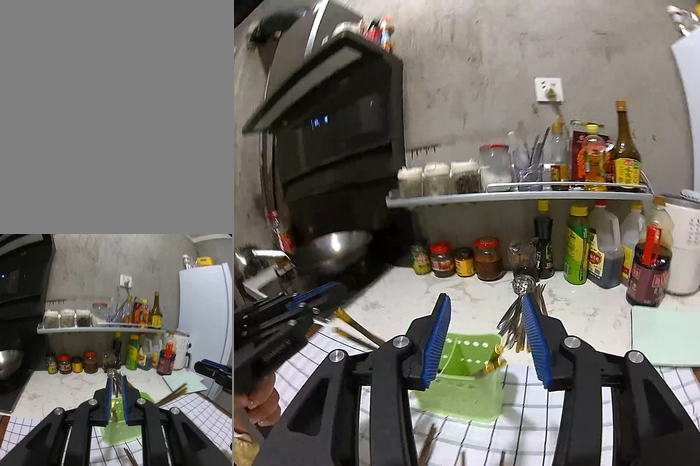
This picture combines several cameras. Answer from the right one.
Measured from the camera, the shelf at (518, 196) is 55.6 centimeters away.
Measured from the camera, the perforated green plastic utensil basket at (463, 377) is 22.0 centimeters away.
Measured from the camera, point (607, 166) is 49.7 centimeters away.
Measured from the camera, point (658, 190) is 53.2 centimeters away.
